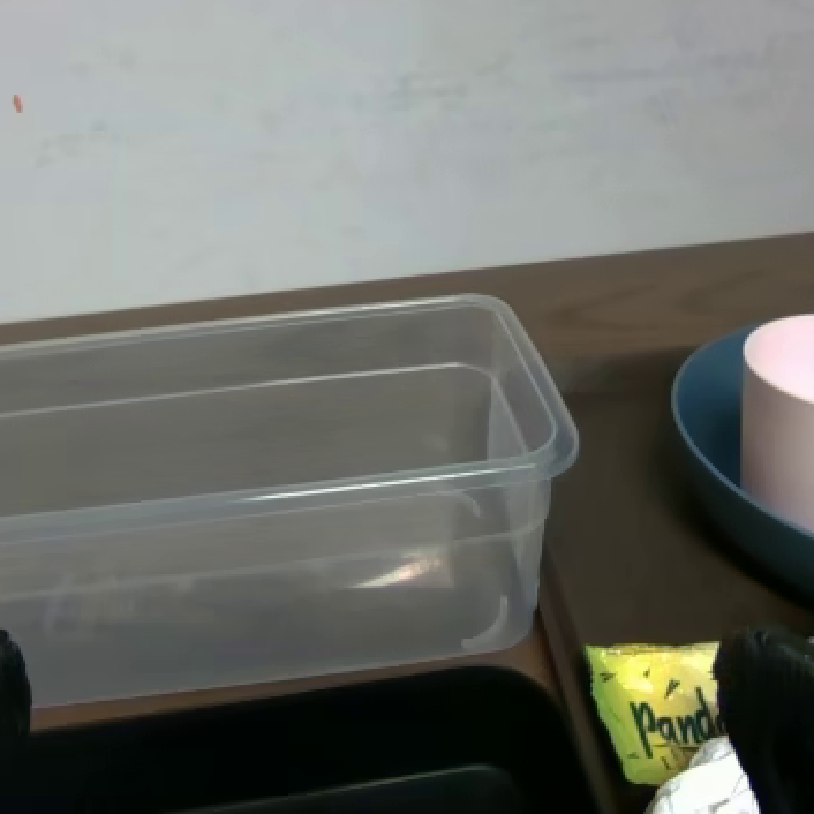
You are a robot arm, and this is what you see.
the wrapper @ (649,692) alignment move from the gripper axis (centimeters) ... right 9.8, down 13.3
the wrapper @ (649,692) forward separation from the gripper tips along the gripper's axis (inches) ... 4.6
